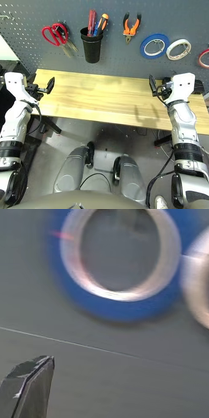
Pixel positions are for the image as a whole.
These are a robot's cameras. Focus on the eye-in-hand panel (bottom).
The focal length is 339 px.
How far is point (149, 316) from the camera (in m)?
0.23
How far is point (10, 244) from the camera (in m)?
0.22
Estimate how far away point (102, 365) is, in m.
0.26
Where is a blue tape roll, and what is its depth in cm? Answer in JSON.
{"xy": [110, 309], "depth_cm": 22.9}
